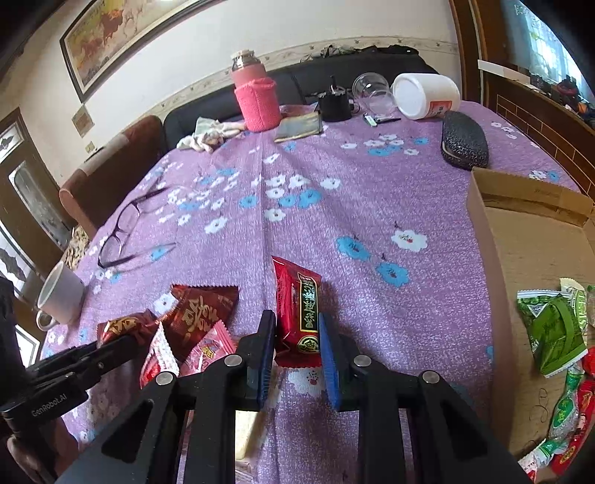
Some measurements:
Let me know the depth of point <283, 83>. 1026 mm
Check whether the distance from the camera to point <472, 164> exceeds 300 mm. No
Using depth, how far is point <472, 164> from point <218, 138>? 470 mm
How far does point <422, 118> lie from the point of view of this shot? 293 mm
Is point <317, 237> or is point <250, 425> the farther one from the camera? Point <317, 237>
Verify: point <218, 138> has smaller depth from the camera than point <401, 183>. No
